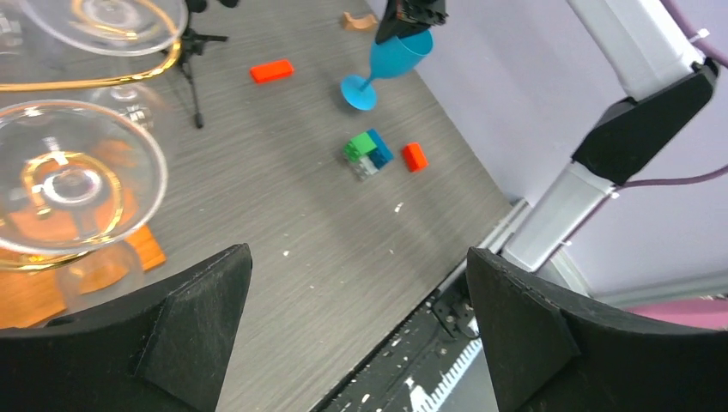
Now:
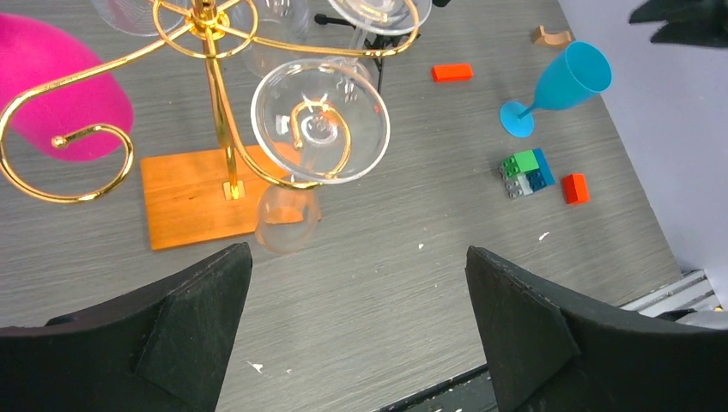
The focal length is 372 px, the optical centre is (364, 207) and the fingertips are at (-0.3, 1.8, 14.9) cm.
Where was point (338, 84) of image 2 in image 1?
[78, 124]
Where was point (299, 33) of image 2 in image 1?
[50, 62]
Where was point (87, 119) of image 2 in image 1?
out of view
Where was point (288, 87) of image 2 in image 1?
[6, 143]
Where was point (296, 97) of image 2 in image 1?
[22, 155]
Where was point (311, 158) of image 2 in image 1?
[71, 222]
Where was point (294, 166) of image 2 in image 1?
[38, 244]
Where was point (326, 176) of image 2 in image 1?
[94, 241]
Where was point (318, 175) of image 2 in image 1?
[82, 243]
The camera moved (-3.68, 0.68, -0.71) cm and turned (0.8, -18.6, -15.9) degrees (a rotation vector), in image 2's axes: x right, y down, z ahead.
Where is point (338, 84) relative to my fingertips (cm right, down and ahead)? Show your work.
In image 1: (78, 124)
Lens distortion: small
With the camera's turn undone = (78, 124) rotated by (-0.8, 18.6, 15.9) degrees = (262, 93)
Parallax in x = 262 - 338 = -76 px
Pixels from centre = 262 - 364 = -102 px
Depth = (focal length · move right - pixels from centre · move ahead) / parallax = (372 · (-3.68) - (-102) · (-0.71)) / (-76) = (-1368.96 - 72.42) / (-76) = -1441.38 / (-76) = 19.0 cm
Right of the camera = (x - centre x) · depth / focal length = (338 - 364) · 19.0 / 372 = -1.3 cm
Down from the camera = (y - centre y) · depth / focal length = (84 - 207) · 19.0 / 372 = -6.3 cm
Offset = (right, down, depth) - fingertips = (-1.3, -6.3, 19.0) - (-0.3, 1.8, 14.9) = (-1.0, -8.1, 4.1) cm
Between the fingers? no
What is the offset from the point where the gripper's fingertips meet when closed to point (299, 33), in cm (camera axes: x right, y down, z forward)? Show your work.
In image 1: (50, 62)
Lens distortion: small
With the camera's turn undone = (50, 62) rotated by (-0.8, 18.6, 15.9) degrees = (256, 39)
Parallax in x = 256 - 299 = -43 px
Pixels from centre = 256 - 364 = -108 px
Depth = (focal length · move right - pixels from centre · move ahead) / parallax = (372 · (-3.68) - (-108) · (-0.71)) / (-43) = (-1368.96 - 76.68) / (-43) = -1445.64 / (-43) = 33.6 cm
Right of the camera = (x - centre x) · depth / focal length = (299 - 364) · 33.6 / 372 = -5.9 cm
Down from the camera = (y - centre y) · depth / focal length = (33 - 207) · 33.6 / 372 = -15.7 cm
Offset = (right, down, depth) - fingertips = (-5.9, -15.7, 33.6) - (-0.3, 1.8, 14.9) = (-5.6, -17.5, 18.7) cm
Between the fingers? no
